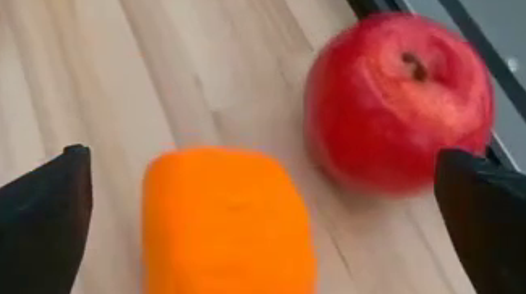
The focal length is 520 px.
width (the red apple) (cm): 7.5
